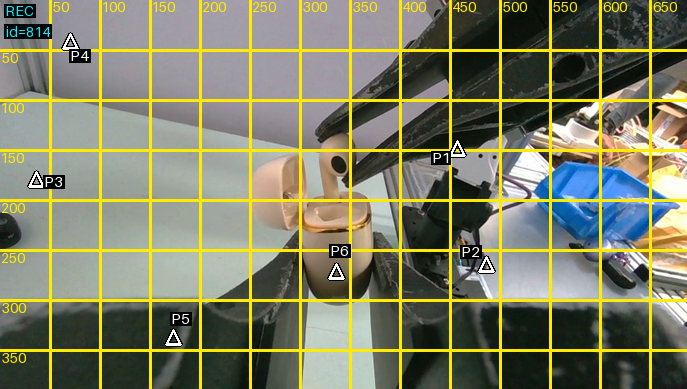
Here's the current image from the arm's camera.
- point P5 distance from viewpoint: 1.4 in
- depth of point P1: 6.3 in
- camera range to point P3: 18.9 in
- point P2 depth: 22.8 in
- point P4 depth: 25.9 in
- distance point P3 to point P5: 24.0 in
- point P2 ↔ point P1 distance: 18.8 in
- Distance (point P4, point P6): 32.4 in
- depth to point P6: 4.1 in
